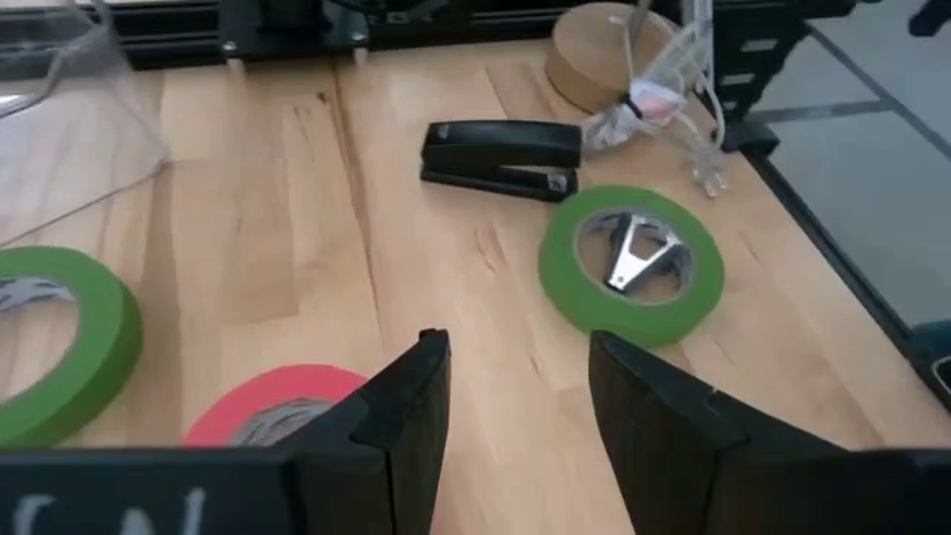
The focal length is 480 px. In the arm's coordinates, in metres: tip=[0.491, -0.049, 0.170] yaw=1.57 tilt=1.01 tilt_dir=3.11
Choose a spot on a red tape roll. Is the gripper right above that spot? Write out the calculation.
Red tape roll: at (308, 381)
Spot straight below the gripper: (480, 514)
Offset right in the image ~ -0.092 m
Offset up in the image ~ 0.054 m
Image right, in the arm's axes = (cos(yaw), sin(yaw)) = (cos(1.57), sin(1.57)) = (0.001, 1.000)
Image up, in the arm's axes = (-sin(yaw), cos(yaw)) = (-1.000, 0.001)
Move = offset right * image right + offset up * image up = -0.092 * (0.001, 1.000) + 0.054 * (-1.000, 0.001) = (-0.054, -0.092) m
Goal = tip + move = (0.491, -0.049) + (-0.054, -0.092) = (0.437, -0.141) m
Length of the move = sqrt((-0.054)**2 + (-0.092)**2) = 0.107 m
Lined up (within 0.02 m)? 0.107 >= 0.02, so no
